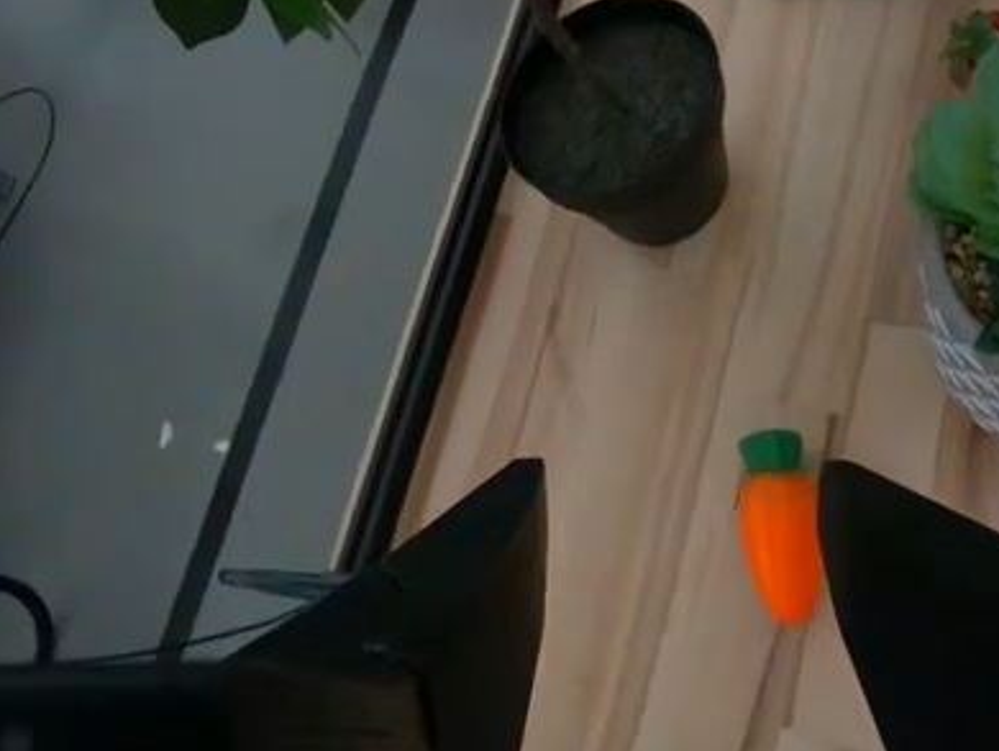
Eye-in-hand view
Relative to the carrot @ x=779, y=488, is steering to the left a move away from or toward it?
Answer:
Away from
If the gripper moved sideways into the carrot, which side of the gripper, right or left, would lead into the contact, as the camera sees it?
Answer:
Right
